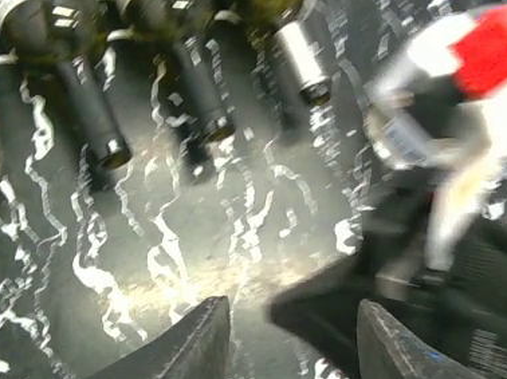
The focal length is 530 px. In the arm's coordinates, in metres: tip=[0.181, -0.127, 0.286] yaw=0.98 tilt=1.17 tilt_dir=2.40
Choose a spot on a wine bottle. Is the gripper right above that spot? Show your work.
Wine bottle: pixel (50, 20)
Going straight down, the gripper lands at: (174, 364)
Error right in the image ≈ -0.111 m
Error up in the image ≈ 0.230 m
Image right, in the arm's axes = (cos(yaw), sin(yaw)) = (cos(0.98), sin(0.98)) = (0.557, 0.830)
Image up, in the arm's axes = (-sin(yaw), cos(yaw)) = (-0.830, 0.557)
Move = error right * image right + error up * image up = -0.111 * (0.557, 0.830) + 0.230 * (-0.830, 0.557) = (-0.253, 0.036) m
Target = tip + move = (0.181, -0.127) + (-0.253, 0.036) = (-0.072, -0.091) m
Distance to move = sqrt((-0.253)^2 + 0.036^2) = 0.256 m
Lined up (within 0.02 m)? 0.256 >= 0.02, so no
